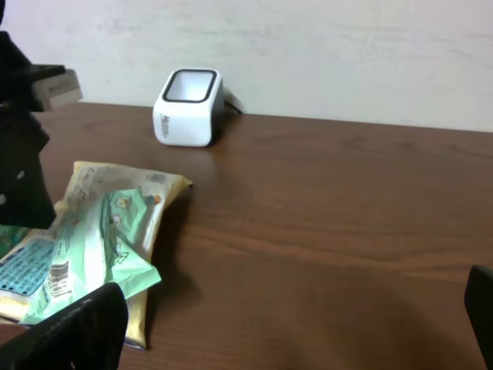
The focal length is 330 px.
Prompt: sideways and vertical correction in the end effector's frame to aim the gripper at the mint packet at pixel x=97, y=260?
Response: left: 5.8 inches and down: 3.5 inches

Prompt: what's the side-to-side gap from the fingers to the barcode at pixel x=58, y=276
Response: left: 6.6 inches

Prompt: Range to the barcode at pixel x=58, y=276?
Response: 9.5 inches

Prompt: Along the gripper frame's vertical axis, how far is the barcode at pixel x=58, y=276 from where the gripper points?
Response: down: 3.6 inches

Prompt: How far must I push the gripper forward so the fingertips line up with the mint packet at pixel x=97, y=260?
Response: 5.3 inches

